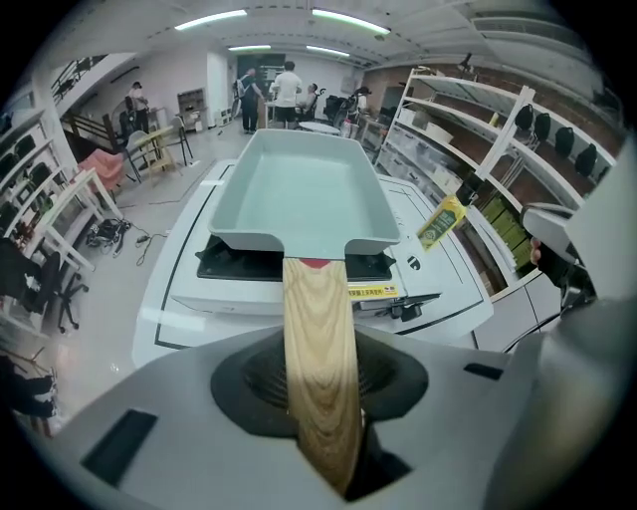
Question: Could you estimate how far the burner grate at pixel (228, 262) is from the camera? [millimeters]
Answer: 146 millimeters from the camera.

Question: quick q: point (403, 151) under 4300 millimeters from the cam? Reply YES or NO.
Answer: YES

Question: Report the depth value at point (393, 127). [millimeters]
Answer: Roughly 2014 millimeters from the viewpoint.

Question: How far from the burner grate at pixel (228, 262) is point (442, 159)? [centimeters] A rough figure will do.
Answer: Somewhere around 249 centimeters.

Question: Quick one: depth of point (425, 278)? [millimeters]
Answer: 170 millimeters or so.

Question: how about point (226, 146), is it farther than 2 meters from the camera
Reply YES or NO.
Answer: YES

